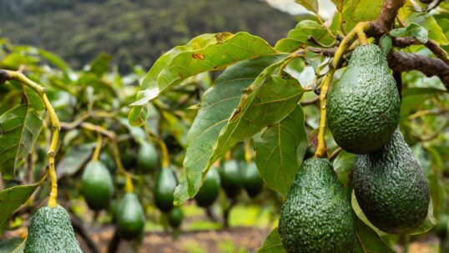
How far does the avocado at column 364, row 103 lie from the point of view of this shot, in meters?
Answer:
0.822 meters
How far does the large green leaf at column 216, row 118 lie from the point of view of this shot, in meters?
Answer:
0.926 meters
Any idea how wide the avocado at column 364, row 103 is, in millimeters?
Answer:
72 millimeters
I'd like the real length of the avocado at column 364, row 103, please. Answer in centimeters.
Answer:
10.9 centimeters
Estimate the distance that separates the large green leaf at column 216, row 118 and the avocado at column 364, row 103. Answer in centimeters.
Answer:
18.2 centimeters
